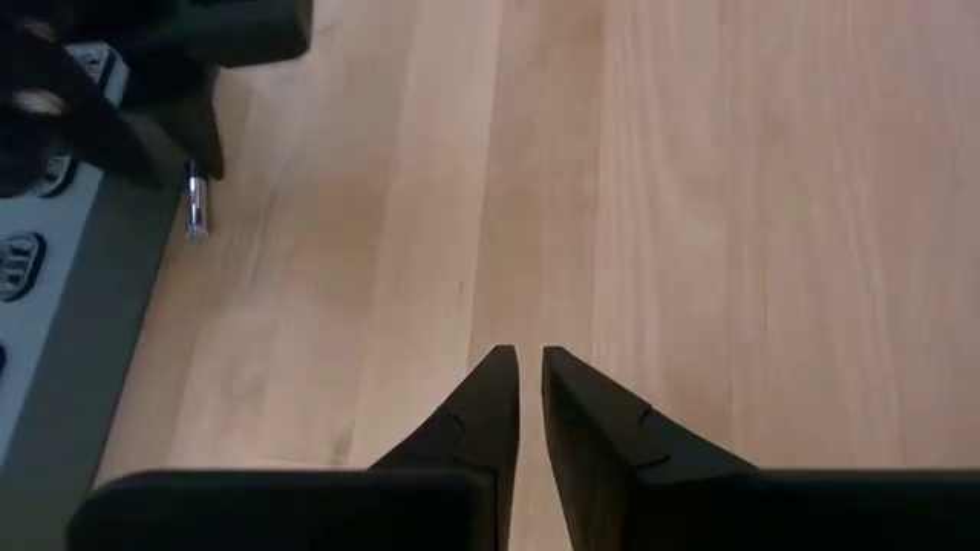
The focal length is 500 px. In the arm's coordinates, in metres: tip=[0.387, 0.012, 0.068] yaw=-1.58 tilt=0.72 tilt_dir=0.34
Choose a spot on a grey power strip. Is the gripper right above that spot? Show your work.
Grey power strip: at (69, 323)
Going straight down, the gripper lands at: (583, 395)
Gap right in the picture ≈ -0.218 m
Gap up in the picture ≈ 0.033 m
Picture right, in the arm's axes = (cos(yaw), sin(yaw)) = (cos(-1.58), sin(-1.58)) = (-0.009, -1.000)
Picture up, in the arm's axes = (-sin(yaw), cos(yaw)) = (1.000, -0.009)
Move = gap right × picture right + gap up × picture up = -0.218 × (-0.009, -1.000) + 0.033 × (1.000, -0.009) = (0.035, 0.218) m
Target = tip + move = (0.387, 0.012) + (0.035, 0.218) = (0.422, 0.230) m
Distance to move = √(0.035² + 0.218²) = 0.221 m
Lined up (within 0.02 m)? 0.221 ≥ 0.02, so no
